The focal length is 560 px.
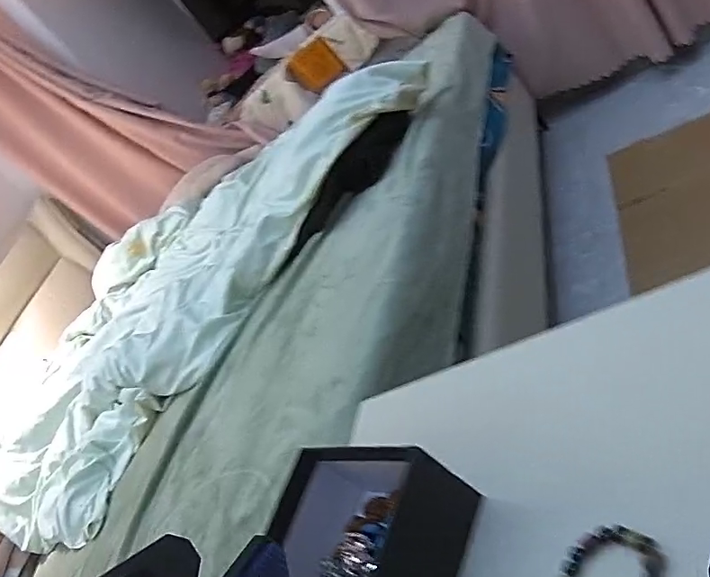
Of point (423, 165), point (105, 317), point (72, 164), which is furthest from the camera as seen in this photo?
point (72, 164)

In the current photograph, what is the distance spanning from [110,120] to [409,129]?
1.57 meters

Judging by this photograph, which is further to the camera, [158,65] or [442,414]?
[158,65]

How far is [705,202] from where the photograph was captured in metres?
0.93

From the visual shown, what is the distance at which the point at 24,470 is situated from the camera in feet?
3.79

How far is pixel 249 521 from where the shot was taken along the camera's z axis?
17.89 inches

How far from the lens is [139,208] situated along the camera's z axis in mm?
2301

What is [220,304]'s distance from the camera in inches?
33.13

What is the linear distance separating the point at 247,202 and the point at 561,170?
81.0 cm

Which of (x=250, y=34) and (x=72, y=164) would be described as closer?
(x=72, y=164)

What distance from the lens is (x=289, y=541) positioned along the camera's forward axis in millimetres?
316

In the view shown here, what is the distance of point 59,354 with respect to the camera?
4.683 ft

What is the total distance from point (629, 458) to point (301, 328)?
46.4cm

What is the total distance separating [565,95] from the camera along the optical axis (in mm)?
1682

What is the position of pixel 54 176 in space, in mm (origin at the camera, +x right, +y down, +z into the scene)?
(-1385, -548, 2217)

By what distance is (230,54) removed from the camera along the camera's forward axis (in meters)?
2.58

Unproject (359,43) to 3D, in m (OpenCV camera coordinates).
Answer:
(-0.026, -0.806, 1.706)

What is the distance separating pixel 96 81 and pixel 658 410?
2279 mm

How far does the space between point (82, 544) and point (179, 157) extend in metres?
1.55

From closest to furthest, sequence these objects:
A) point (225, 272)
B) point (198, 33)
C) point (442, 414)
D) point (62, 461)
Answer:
point (442, 414)
point (225, 272)
point (62, 461)
point (198, 33)

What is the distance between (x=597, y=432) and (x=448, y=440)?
0.348 feet

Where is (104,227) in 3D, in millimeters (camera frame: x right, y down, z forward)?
(-1169, -318, 2375)

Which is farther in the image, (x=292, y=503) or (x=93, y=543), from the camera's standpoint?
(x=93, y=543)
